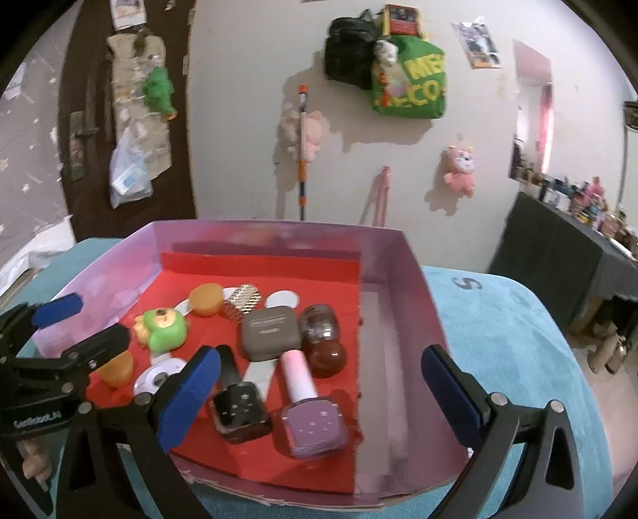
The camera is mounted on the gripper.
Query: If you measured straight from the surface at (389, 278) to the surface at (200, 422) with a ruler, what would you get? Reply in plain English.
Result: The segment joining the surface at (389, 278) and the surface at (200, 422) has a length of 227 mm.
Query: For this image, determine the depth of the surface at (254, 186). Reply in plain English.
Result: In camera coordinates, the surface at (254, 186) has a depth of 1193 mm.
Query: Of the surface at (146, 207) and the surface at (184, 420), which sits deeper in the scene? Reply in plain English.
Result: Seen from the camera, of the surface at (146, 207) and the surface at (184, 420) the further one is the surface at (146, 207).
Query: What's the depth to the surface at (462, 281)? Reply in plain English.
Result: The image puts the surface at (462, 281) at a depth of 283 mm.
